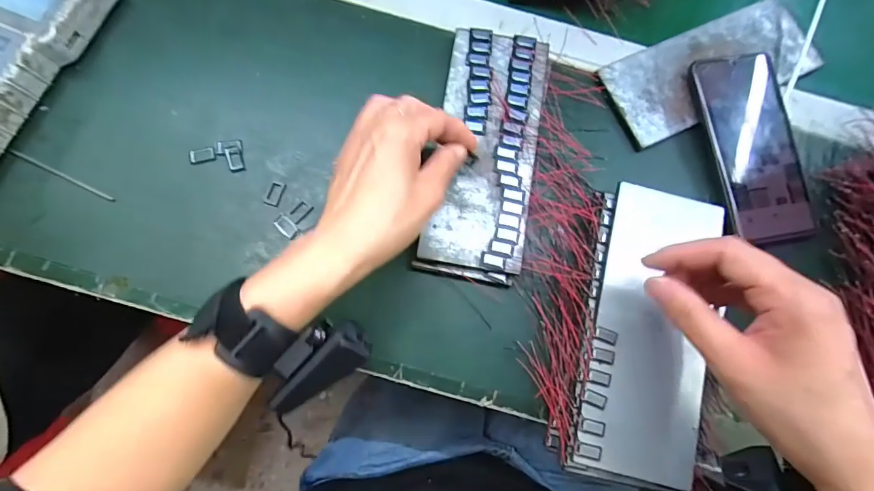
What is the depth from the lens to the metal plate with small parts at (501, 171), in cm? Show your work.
Opposite edges: (515, 34), (469, 279)
Physical size across the view ≈ 20.5 cm
Apparent size = √((515 - 469)² + (279 - 34)²) = 249 px
Focal length ≈ 420 px
Distance = focal length · physical size / apparent size = 420 · 20.5 / 249 = 34.6 cm
